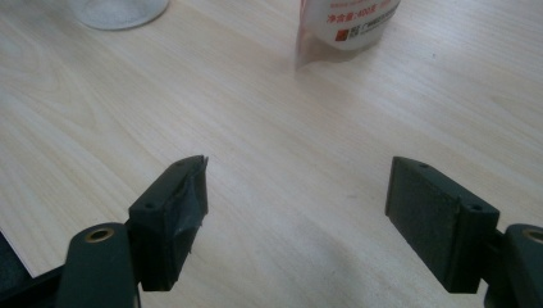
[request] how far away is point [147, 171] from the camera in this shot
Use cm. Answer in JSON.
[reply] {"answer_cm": 15.0}
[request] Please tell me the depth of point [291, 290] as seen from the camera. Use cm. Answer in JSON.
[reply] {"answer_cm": 11.8}
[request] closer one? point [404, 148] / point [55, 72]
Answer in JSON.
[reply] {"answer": "point [404, 148]"}
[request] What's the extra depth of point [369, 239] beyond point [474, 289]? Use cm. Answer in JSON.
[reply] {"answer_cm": 6.1}
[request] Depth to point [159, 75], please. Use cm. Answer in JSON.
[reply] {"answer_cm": 19.3}
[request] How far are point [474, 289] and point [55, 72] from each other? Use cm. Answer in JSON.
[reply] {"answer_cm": 25.4}
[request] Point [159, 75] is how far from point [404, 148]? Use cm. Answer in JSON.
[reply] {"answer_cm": 16.6}
